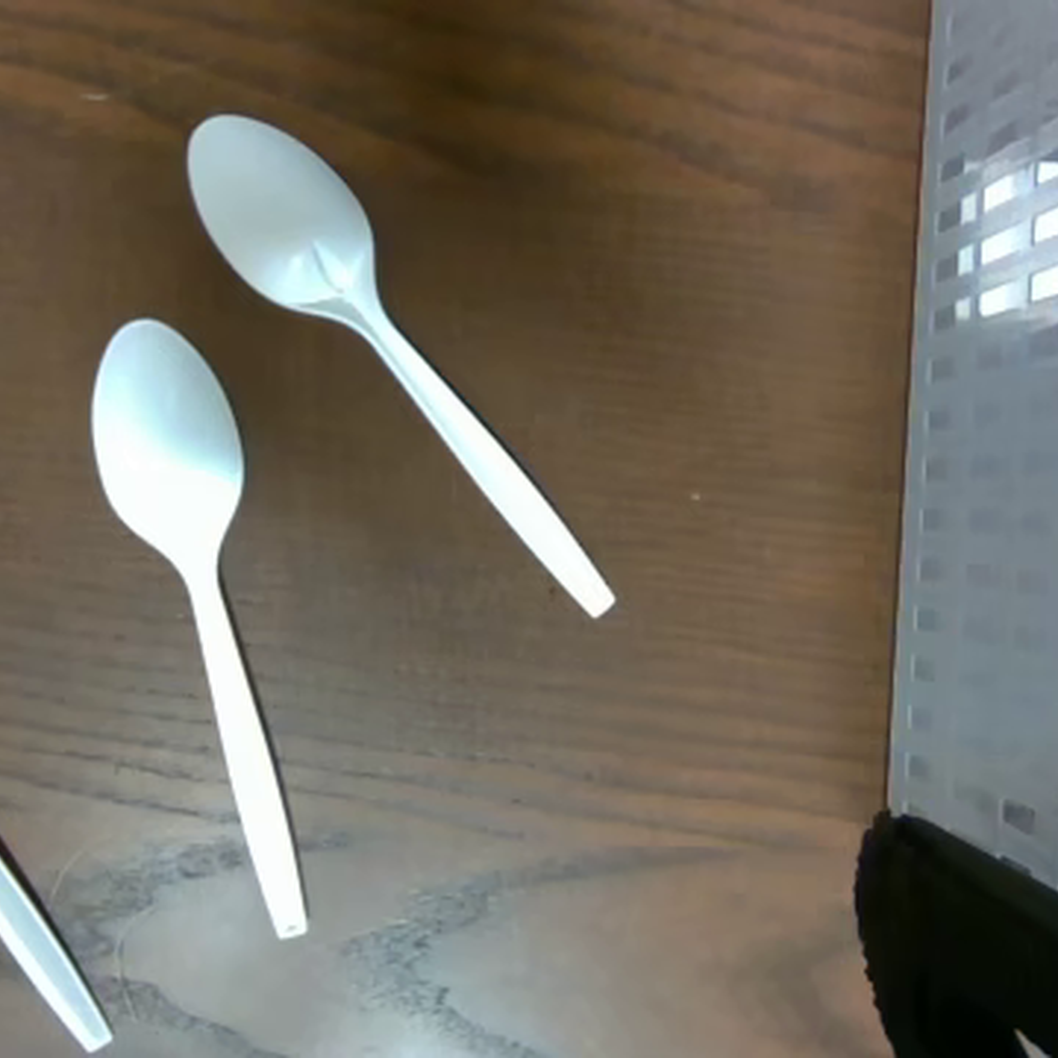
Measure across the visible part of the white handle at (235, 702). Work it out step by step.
Actual size ~ 10.1 cm
Edge pixels: (203, 574), (293, 936)
Size in pixels = sqrt((293 - 203)**2 + (936 - 574)**2) = 373 px
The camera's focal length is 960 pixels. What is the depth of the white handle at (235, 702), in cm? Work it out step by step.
Distance from the camera = focal length * actual size / size in pixels = 960 * 10.1 / 373 = 26.0 cm
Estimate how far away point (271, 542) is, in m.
0.26
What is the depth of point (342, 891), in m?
0.26
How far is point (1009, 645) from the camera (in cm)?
23.6
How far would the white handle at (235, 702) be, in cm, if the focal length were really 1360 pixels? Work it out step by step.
Distance from the camera = focal length * actual size / size in pixels = 1360 * 10.1 / 373 = 36.8 cm
